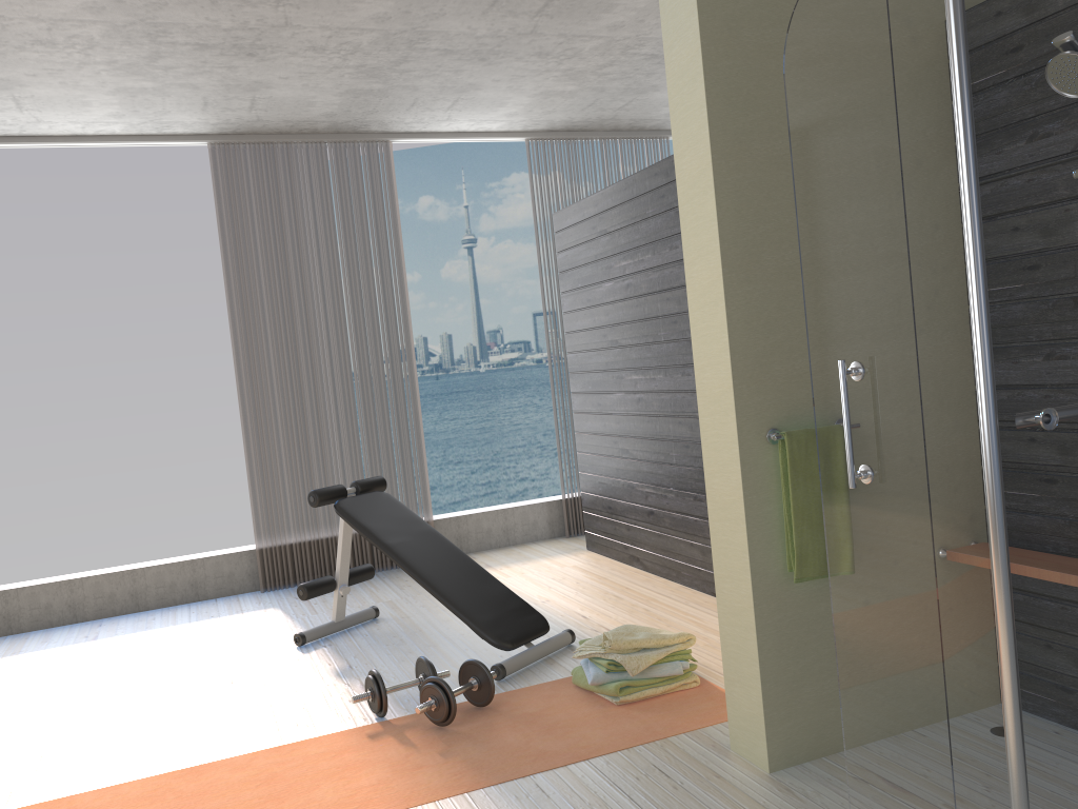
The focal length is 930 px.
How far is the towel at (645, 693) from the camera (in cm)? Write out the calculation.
Opposite edges: (610, 701), (699, 677)
Physical span ~ 34.4 cm
Span in pixels = sqrt((699 - 610)**2 + (701 - 677)**2) = 92 px
Distance from the camera = focal length * physical span / span in pixels = 930 * 34.4 / 92 = 347.7 cm
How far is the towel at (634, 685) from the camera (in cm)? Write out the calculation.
Opposite edges: (572, 681), (691, 678)
Physical span ~ 44.2 cm
Span in pixels = sqrt((691 - 572)**2 + (681 - 678)**2) = 119 px
Distance from the camera = focal length * physical span / span in pixels = 930 * 44.2 / 119 = 345.4 cm
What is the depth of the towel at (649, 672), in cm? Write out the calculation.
Opposite edges: (581, 666), (689, 668)
Physical span ~ 40.5 cm
Span in pixels = sqrt((689 - 581)**2 + (668 - 666)**2) = 108 px
Distance from the camera = focal length * physical span / span in pixels = 930 * 40.5 / 108 = 348.8 cm
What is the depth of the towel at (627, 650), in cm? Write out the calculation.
Opposite edges: (573, 655), (695, 637)
Physical span ~ 46.0 cm
Span in pixels = sqrt((695 - 573)**2 + (655 - 637)**2) = 123 px
Distance from the camera = focal length * physical span / span in pixels = 930 * 46.0 / 123 = 347.8 cm
